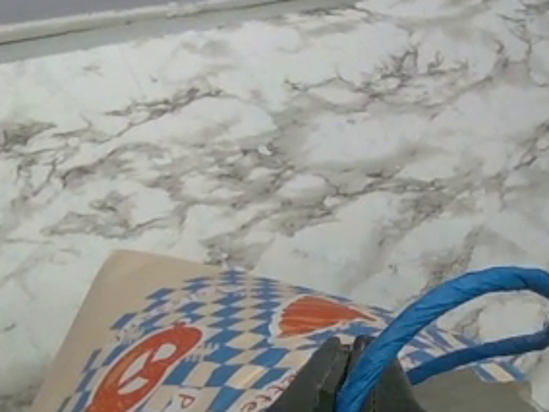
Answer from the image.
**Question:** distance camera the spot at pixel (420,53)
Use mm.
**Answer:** Close to 767 millimetres.

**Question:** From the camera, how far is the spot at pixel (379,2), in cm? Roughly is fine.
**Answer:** Approximately 79 centimetres.

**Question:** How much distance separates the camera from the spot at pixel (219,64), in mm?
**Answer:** About 713 millimetres from the camera.

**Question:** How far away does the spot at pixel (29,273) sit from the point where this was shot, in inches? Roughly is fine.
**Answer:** It's about 23 inches away.

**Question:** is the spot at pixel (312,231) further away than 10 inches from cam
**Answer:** yes

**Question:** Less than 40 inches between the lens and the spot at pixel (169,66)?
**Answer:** yes

